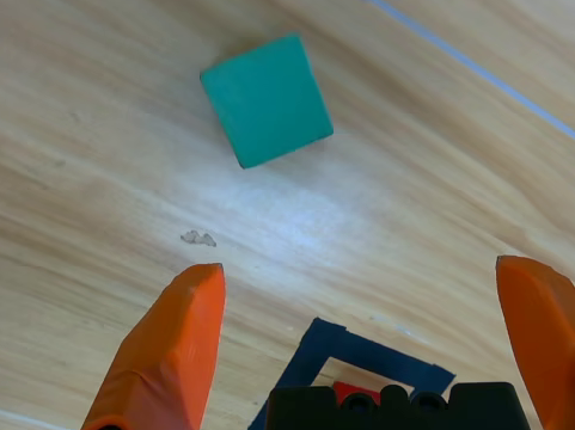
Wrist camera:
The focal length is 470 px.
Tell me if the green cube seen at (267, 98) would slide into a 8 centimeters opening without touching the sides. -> Yes
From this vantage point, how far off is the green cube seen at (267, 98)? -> Approximately 7.0 inches
